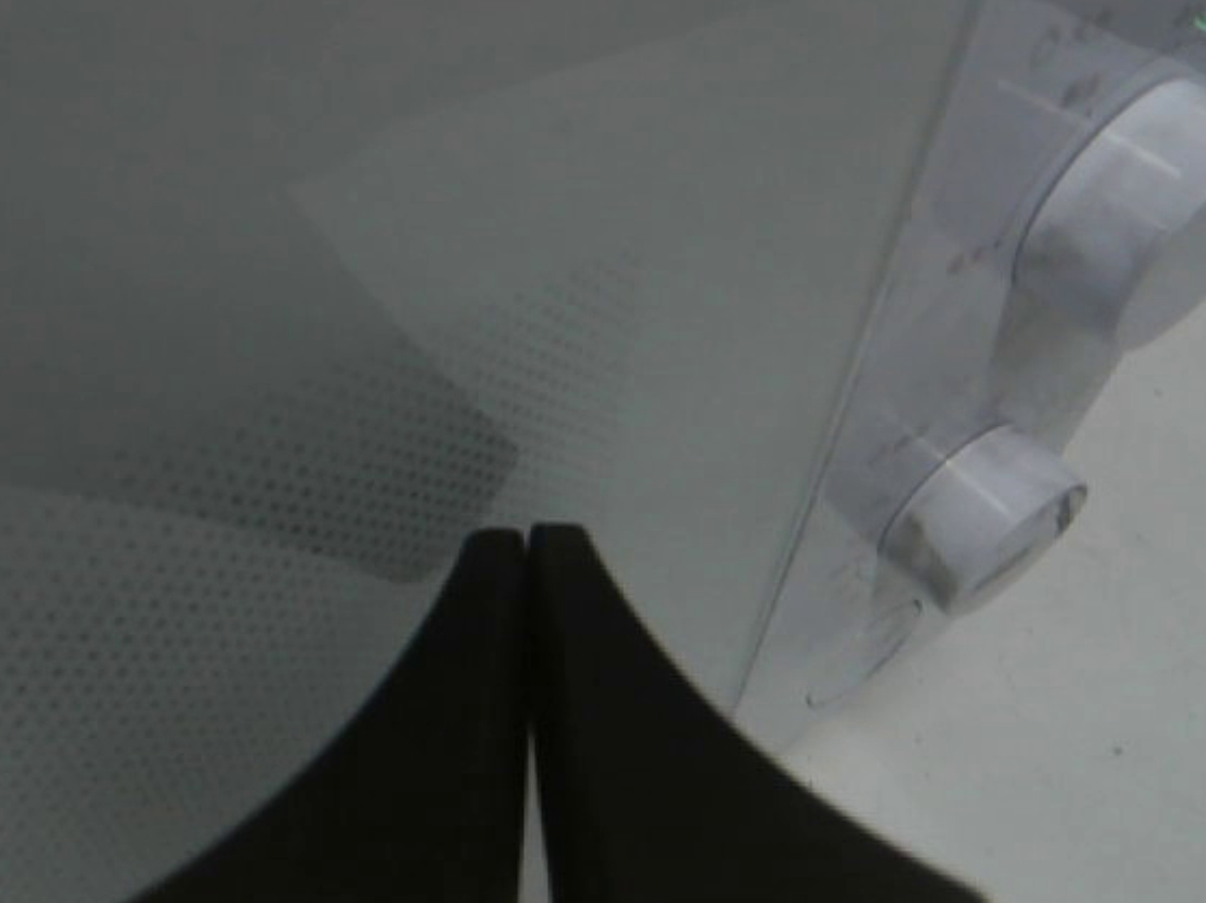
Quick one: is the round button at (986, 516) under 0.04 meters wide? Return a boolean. true
